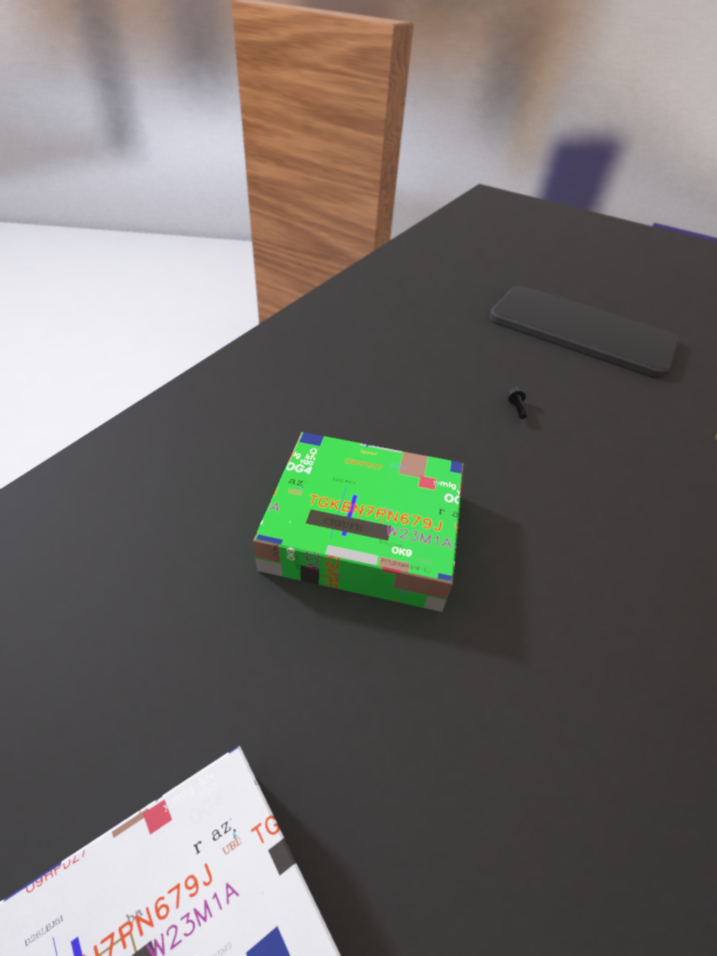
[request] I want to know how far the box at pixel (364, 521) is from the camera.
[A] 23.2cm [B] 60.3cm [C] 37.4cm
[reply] A
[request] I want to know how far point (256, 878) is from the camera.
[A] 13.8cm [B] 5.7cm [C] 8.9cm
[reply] A
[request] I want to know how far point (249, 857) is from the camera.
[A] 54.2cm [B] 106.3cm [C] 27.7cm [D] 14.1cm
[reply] D
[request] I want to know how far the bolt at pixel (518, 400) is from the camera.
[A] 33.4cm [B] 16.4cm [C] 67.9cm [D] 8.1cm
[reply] A
